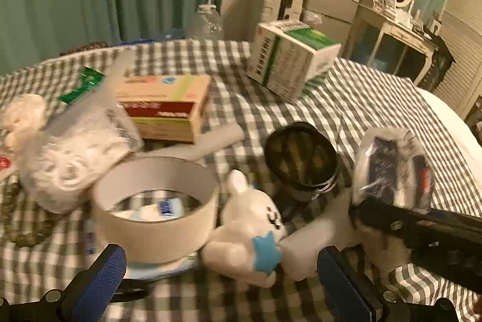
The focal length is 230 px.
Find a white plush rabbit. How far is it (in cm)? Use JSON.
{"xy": [241, 250], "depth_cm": 13.3}
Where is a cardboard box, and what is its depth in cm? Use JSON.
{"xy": [289, 53], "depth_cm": 21.0}
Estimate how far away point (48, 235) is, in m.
0.146
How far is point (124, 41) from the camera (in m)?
1.521
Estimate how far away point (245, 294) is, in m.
0.141
